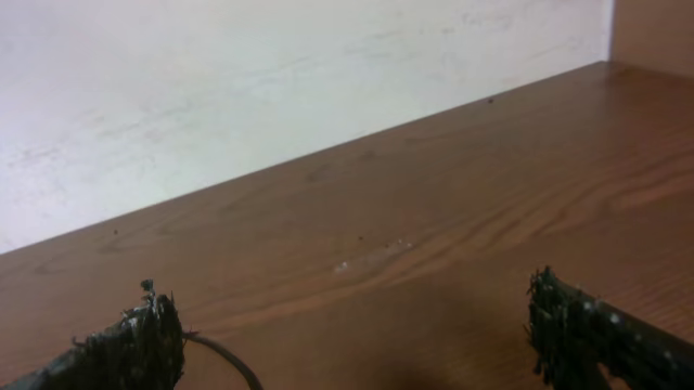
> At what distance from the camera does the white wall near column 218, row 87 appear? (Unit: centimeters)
53.5
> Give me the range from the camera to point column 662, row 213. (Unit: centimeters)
29.7
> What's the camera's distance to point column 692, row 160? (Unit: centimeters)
34.1
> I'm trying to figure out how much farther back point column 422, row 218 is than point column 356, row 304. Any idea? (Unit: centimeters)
7.4
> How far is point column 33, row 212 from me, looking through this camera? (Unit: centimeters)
58.8
